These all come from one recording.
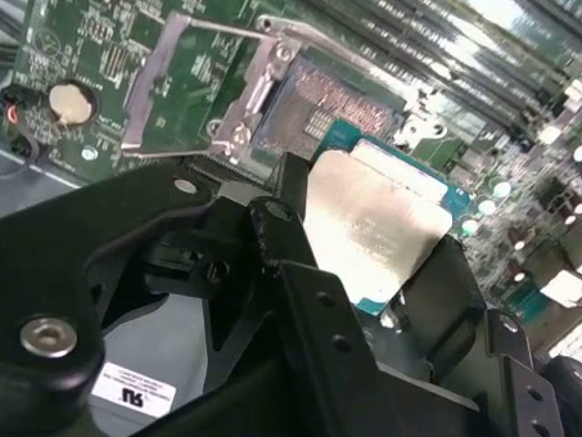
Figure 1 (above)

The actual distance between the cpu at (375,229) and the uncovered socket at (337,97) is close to 11.7 centimeters.
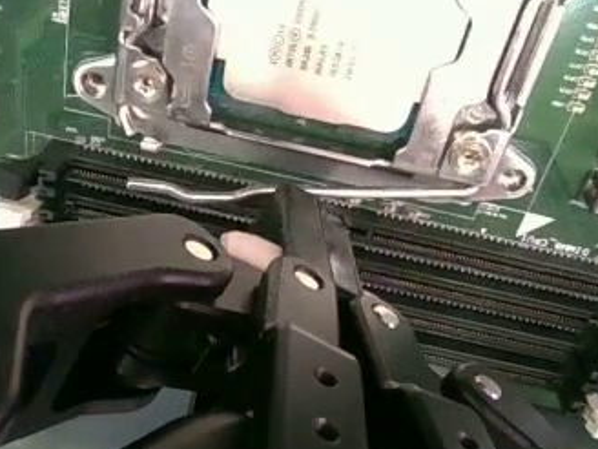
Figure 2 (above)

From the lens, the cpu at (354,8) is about 14.0 centimeters away.
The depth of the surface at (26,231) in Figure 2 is 9.1 centimeters.
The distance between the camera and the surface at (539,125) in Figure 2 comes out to 15.8 centimeters.
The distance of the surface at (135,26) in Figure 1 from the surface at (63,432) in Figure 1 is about 21.4 centimeters.
